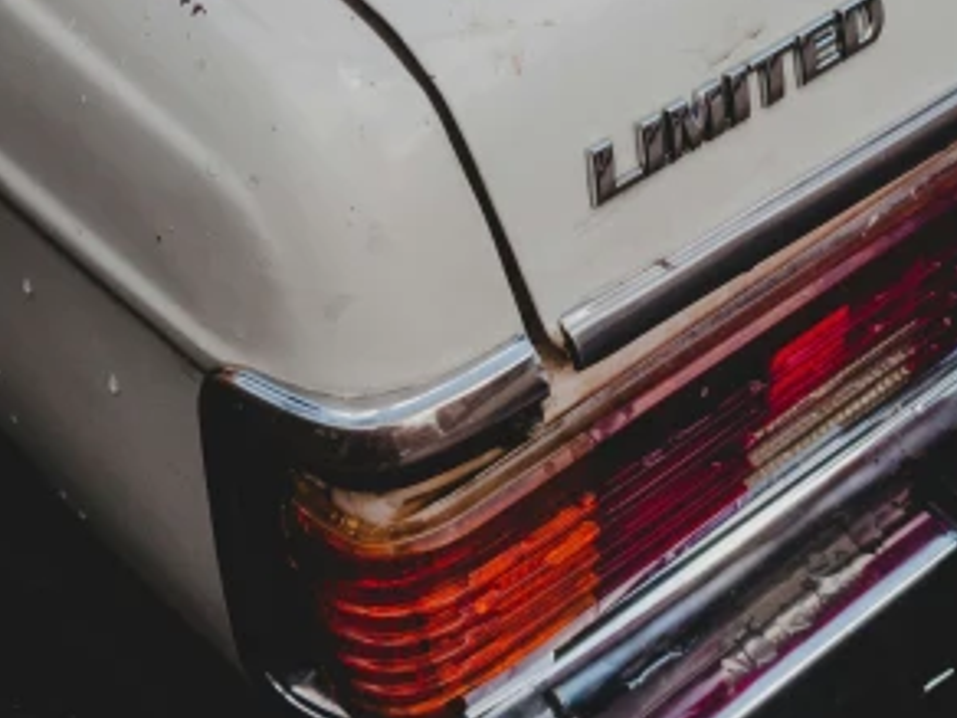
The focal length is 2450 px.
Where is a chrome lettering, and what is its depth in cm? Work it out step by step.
Pixel: (735, 96)
Opposite edges: (588, 185), (883, 4)
Span in the image = √((883 - 588)² + (185 - 4)²) = 346 px
Actual span ≈ 14.5 cm
Depth = focal length × actual span / span in the image = 2450 × 14.5 / 346 = 102.7 cm
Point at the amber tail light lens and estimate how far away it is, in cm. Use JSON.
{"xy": [683, 431], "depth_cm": 109.6}
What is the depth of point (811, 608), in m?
1.21
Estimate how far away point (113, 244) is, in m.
1.02
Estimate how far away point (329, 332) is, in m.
0.97
